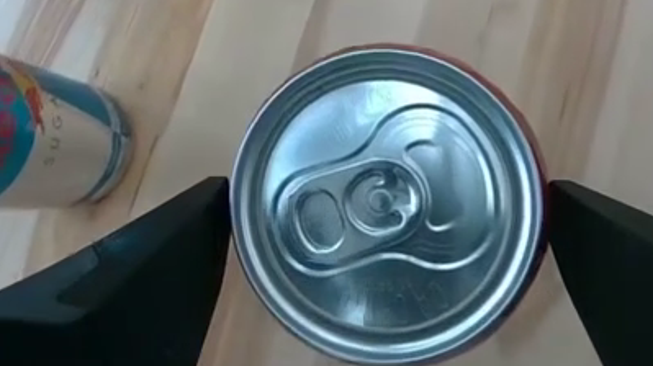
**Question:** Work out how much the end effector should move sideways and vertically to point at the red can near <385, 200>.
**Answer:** left 0.2 cm and up 0.6 cm

